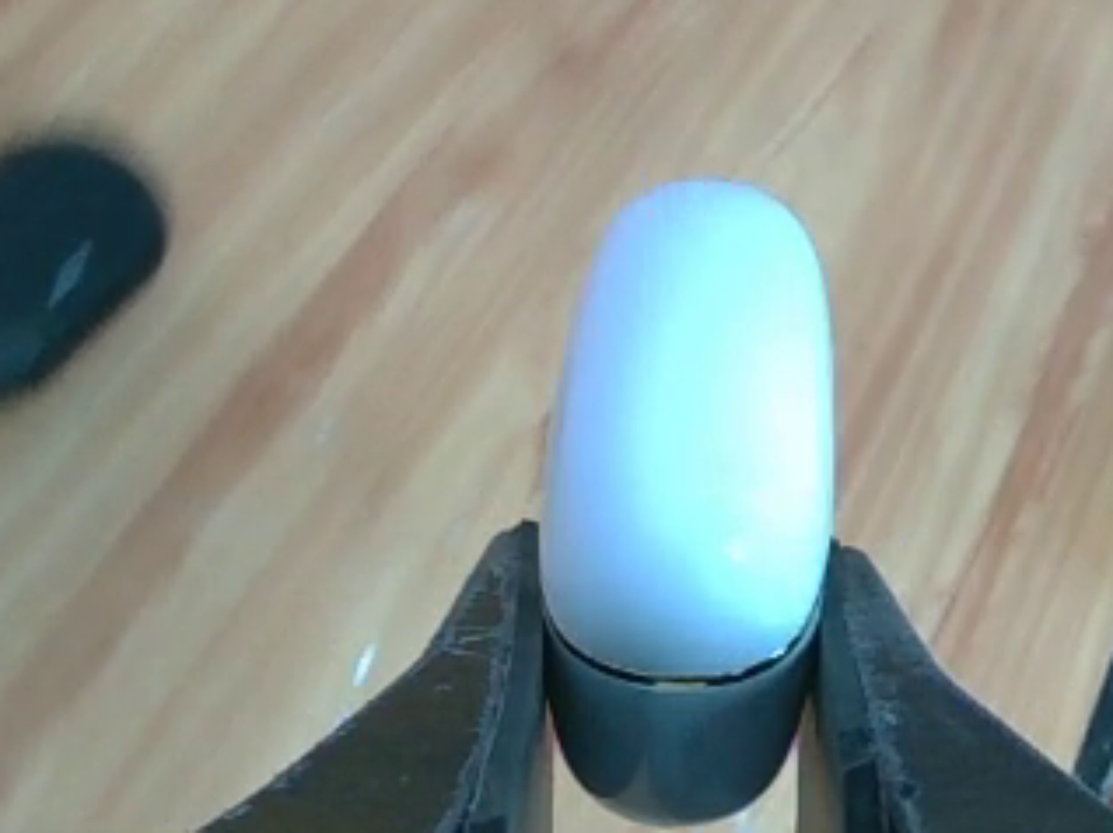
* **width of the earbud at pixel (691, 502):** 2.2 centimeters
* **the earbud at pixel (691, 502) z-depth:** 11.1 centimeters
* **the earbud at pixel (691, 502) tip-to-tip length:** 5.3 centimeters
